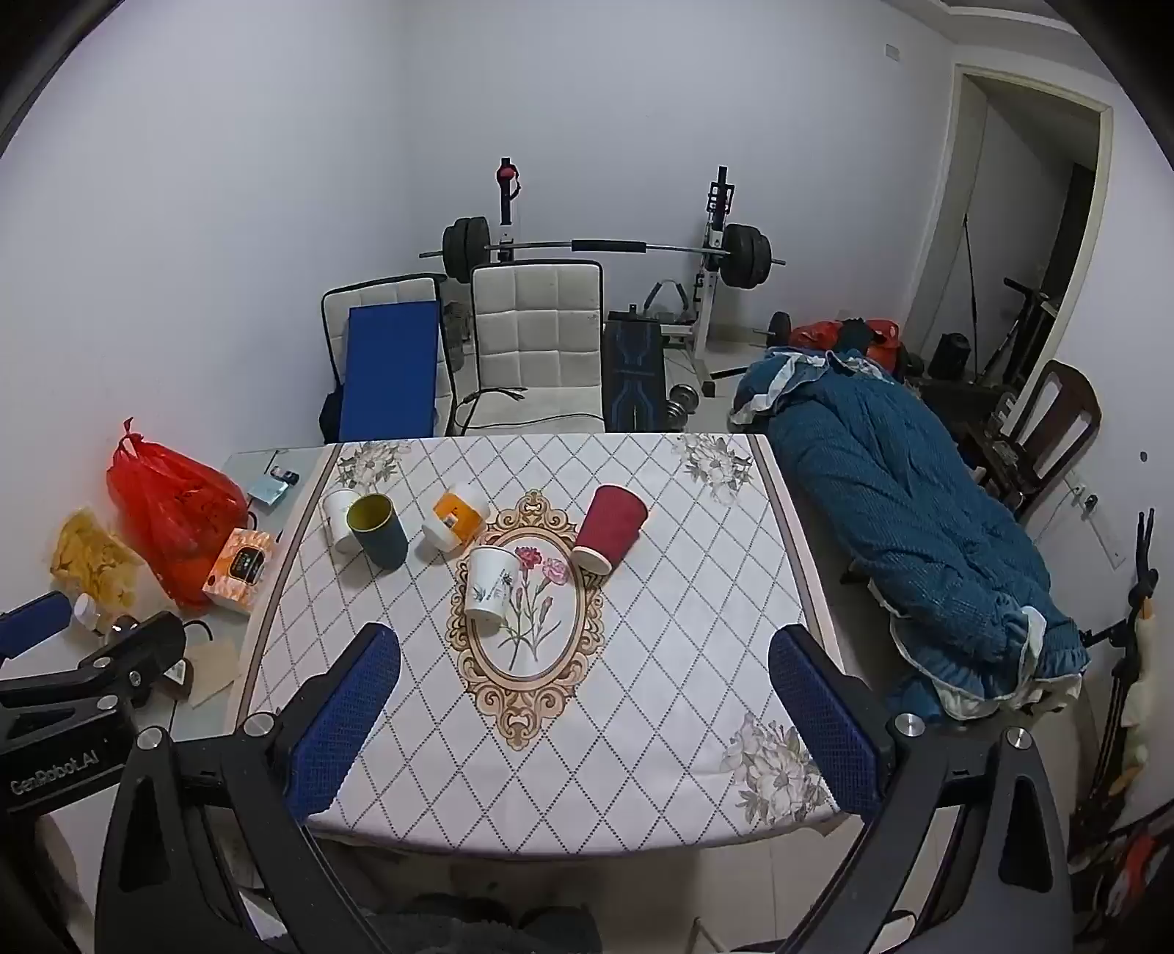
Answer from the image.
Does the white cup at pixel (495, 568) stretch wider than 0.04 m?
yes
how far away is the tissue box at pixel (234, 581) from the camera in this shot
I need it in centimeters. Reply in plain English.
The tissue box at pixel (234, 581) appears at a camera distance of 55.7 cm.
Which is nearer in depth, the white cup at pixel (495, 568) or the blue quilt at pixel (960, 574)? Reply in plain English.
Of the white cup at pixel (495, 568) and the blue quilt at pixel (960, 574), the one in front from the camera's view is the white cup.
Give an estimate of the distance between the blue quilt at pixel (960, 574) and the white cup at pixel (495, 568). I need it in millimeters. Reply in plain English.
The blue quilt at pixel (960, 574) and the white cup at pixel (495, 568) sit about 1228 mm from each other.
